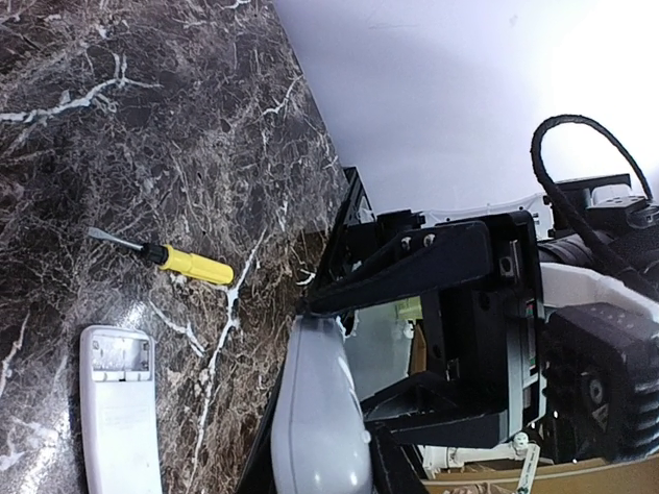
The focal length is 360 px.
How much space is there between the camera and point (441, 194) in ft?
2.431

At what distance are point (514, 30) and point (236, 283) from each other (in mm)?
618

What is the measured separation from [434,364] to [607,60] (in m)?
0.693

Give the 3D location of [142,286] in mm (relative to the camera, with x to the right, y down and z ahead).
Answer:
(-137, 29, 236)

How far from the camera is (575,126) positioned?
56.9cm

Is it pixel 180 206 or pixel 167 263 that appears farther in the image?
pixel 180 206

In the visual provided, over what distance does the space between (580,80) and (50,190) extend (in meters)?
0.786

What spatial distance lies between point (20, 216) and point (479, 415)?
257 millimetres

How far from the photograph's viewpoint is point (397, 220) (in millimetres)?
528

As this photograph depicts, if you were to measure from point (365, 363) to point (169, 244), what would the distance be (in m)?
0.470

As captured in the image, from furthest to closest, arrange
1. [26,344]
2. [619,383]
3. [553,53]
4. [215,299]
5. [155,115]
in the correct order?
[553,53]
[215,299]
[155,115]
[26,344]
[619,383]

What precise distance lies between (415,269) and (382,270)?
16mm

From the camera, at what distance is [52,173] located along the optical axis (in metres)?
0.175

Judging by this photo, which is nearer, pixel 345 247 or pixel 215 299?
pixel 215 299

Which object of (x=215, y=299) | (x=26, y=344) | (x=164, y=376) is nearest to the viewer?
(x=26, y=344)

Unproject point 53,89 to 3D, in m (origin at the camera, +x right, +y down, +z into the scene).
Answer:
(-0.185, -0.107, 0.174)

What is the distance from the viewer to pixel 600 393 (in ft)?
0.229

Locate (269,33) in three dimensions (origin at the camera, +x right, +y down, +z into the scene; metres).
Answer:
(-0.090, -0.326, 0.477)

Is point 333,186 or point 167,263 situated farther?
point 333,186

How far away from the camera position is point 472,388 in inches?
5.95

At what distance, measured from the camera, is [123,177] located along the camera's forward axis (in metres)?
0.230

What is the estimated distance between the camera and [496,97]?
585mm

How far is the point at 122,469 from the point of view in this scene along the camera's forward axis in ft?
0.547
